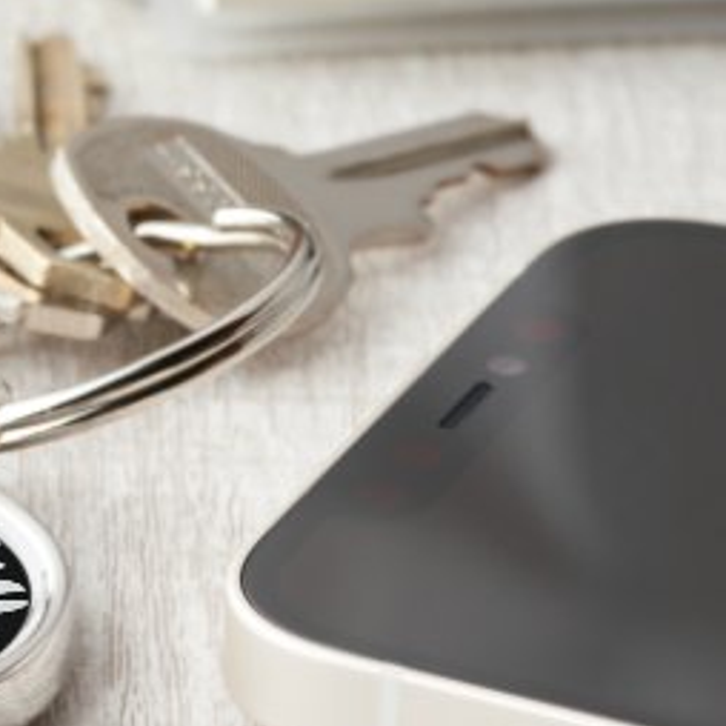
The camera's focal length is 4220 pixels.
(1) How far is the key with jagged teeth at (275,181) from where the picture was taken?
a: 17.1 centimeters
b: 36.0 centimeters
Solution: b
